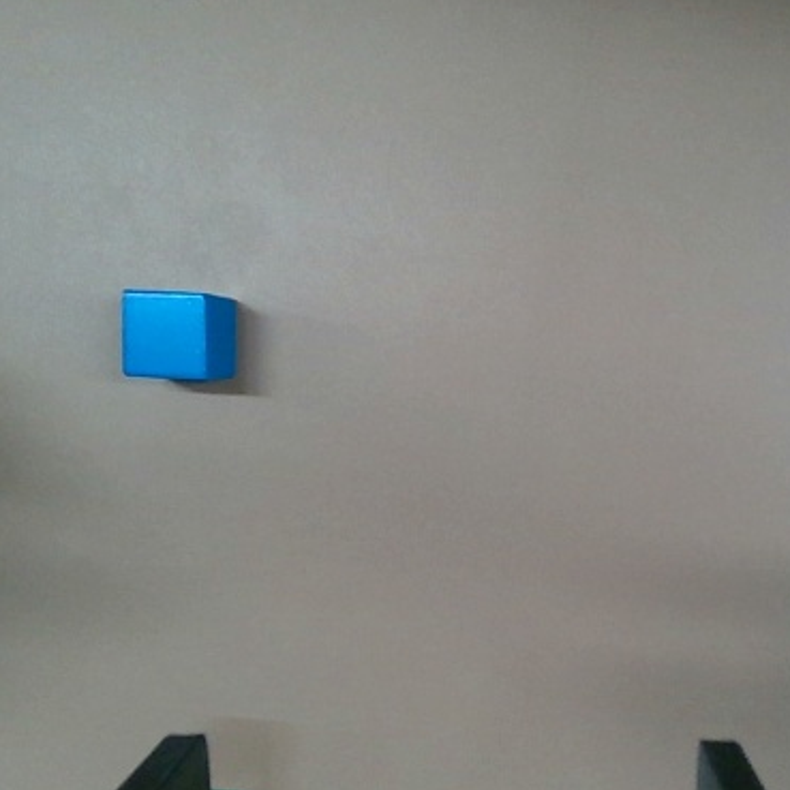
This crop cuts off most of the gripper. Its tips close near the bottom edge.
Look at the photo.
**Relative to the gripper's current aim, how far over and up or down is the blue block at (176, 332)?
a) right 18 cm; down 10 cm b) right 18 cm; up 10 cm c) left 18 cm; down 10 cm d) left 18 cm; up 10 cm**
d

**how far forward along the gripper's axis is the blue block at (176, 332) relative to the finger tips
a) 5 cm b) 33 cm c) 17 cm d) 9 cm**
b

